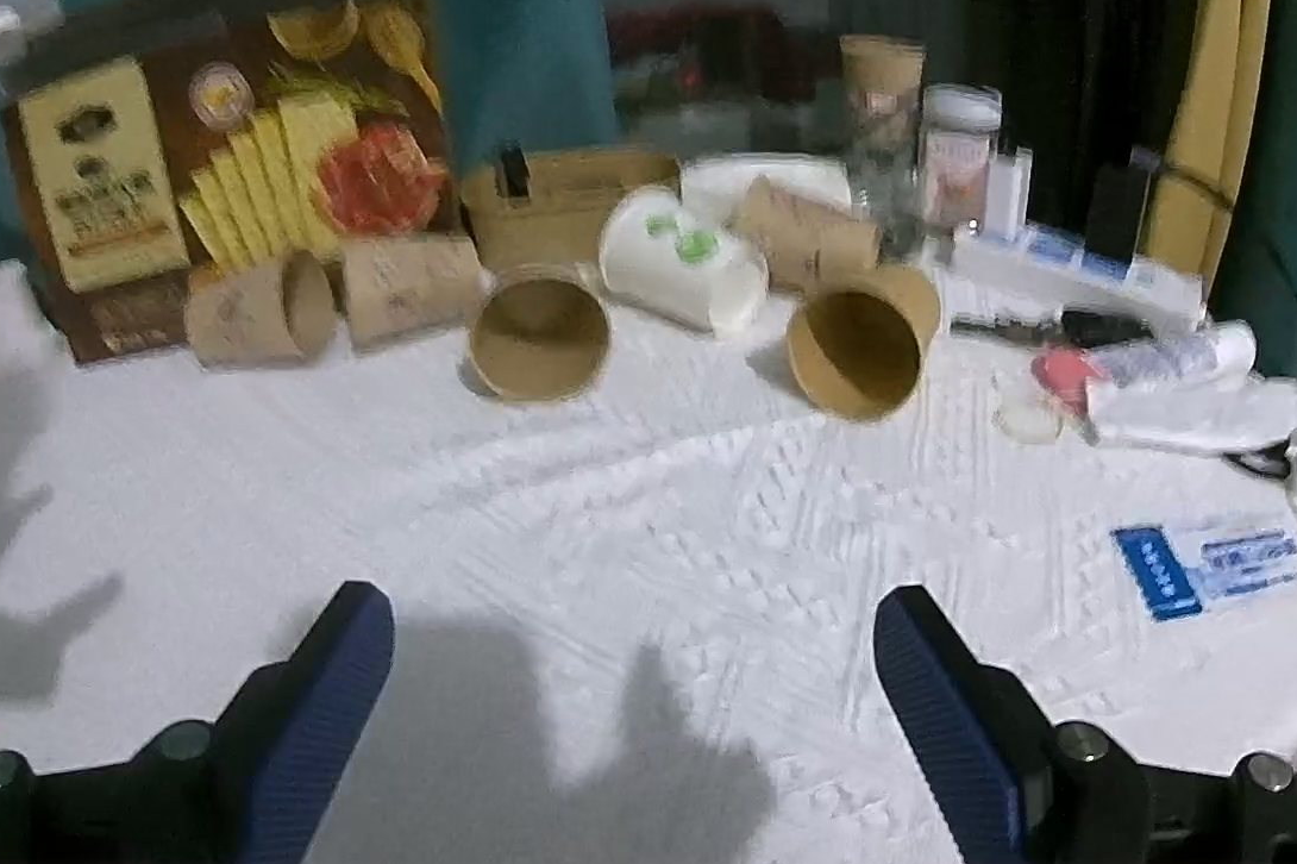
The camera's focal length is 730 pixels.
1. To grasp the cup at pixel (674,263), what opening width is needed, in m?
My estimate is 0.060m.
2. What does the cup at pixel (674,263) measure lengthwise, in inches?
Looks like 4.1in.
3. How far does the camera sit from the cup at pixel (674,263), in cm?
It's 40.8cm away.
